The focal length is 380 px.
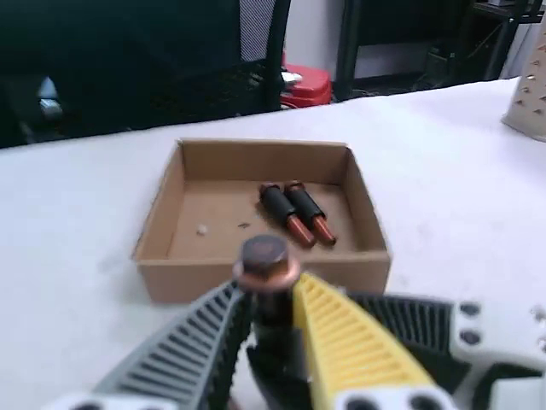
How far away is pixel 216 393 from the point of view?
0.084 meters

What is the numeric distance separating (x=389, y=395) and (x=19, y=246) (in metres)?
0.342

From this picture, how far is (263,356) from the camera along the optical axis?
137 millimetres

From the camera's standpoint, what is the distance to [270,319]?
0.129 m

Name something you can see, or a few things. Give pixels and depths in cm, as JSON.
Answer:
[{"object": "bolt", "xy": [266, 256], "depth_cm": 11.5}]

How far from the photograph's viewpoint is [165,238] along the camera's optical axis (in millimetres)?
305

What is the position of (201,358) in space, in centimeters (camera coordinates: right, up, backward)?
(-1.6, -3.4, -8.6)

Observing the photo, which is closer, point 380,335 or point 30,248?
point 380,335

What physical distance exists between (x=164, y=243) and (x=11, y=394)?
5.21 inches

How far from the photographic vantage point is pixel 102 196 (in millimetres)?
344

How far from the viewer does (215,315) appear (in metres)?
0.103

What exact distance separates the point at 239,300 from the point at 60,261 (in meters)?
0.243

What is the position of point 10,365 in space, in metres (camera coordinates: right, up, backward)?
(-0.168, -0.102, -0.246)

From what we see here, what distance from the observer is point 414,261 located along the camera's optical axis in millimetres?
311

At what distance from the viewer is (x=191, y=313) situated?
103mm

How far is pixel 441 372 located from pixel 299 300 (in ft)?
0.180

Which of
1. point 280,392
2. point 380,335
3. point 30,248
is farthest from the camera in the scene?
point 30,248
